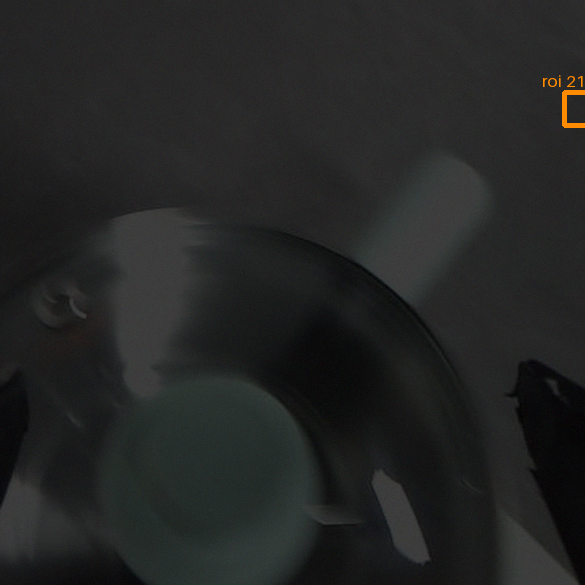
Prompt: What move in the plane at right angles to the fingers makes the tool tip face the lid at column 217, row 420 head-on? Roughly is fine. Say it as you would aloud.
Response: left fourteen millimetres, down twenty-nine millimetres

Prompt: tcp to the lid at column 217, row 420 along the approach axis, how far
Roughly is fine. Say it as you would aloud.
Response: twenty-nine millimetres

